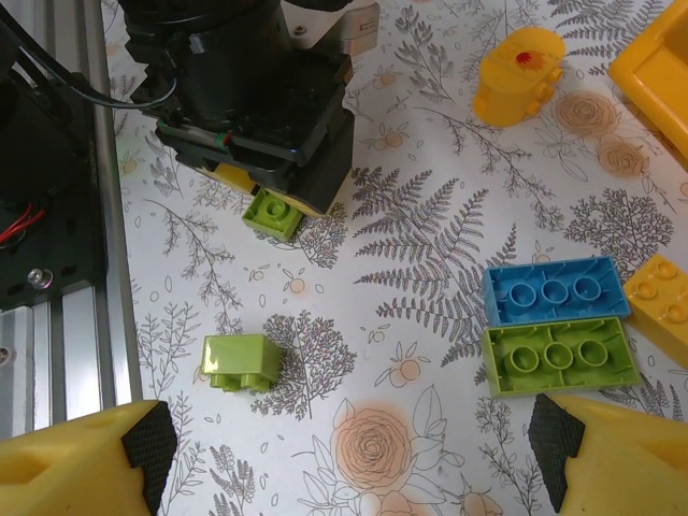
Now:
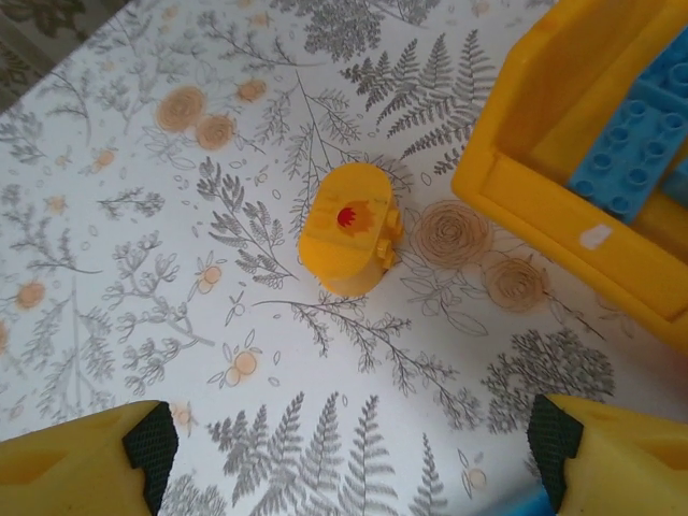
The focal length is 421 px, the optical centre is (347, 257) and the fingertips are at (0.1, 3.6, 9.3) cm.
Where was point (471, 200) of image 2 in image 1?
[621, 79]
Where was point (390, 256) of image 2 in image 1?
[535, 107]
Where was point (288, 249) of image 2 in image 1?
[454, 83]
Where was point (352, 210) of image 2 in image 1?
[529, 55]
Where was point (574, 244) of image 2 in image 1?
out of view
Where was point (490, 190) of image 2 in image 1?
[643, 73]
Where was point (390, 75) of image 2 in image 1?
out of view
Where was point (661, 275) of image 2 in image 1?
out of view
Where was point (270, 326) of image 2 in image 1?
[422, 124]
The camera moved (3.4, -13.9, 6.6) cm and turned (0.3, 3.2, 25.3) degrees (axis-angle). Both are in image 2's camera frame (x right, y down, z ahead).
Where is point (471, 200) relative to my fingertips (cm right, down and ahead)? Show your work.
In image 1: (621, 79)
Lens distortion: small
Corrected for the turn = (621, 79) rotated by (-0.3, -3.2, -25.3) degrees = (491, -5)
Disparity in y = -5 − 200 = -205 px
Pixels from centre = -5 − 257 = -262 px
Depth = (focal length × move down − pixels from centre × move ahead) / disparity = (421 × (-13.9) − (-262) × 6.6) / (-205) = (-5851.9 − (-1729.2)) / (-205) = -4122.7 / (-205) = 20.1 cm
Right of the camera = (x − centre x) × depth / focal length = (471 − 347) × 20.1 / 421 = 5.9 cm
Down from the camera = (y − centre y) × depth / focal length = (200 − 257) × 20.1 / 421 = -2.7 cm
Offset = (right, down, depth) − fingertips = (5.9, -2.7, 20.1) − (0.1, 3.6, 9.3) = (5.8, -6.3, 10.8) cm
Between the fingers? no
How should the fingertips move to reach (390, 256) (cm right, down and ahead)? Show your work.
In image 1: (535, 107)
Lens distortion: small
Corrected for the turn = (535, 107) rotated by (-0.3, -3.2, -25.3) degrees = (429, 53)
Disparity in y = 53 − 256 = -203 px
Pixels from centre = 53 − 257 = -204 px
Depth = (focal length × move down − pixels from centre × move ahead) / disparity = (421 × (-13.9) − (-204) × 6.6) / (-203) = (-5851.9 − (-1346.4)) / (-203) = -4505.5 / (-203) = 22.2 cm
Right of the camera = (x − centre x) × depth / focal length = (390 − 347) × 22.2 / 421 = 2.3 cm
Down from the camera = (y − centre y) × depth / focal length = (256 − 257) × 22.2 / 421 = -0.1 cm
Offset = (right, down, depth) − fingertips = (2.3, -0.1, 22.2) − (0.1, 3.6, 9.3) = (2.2, -3.7, 12.9) cm
Between the fingers? no
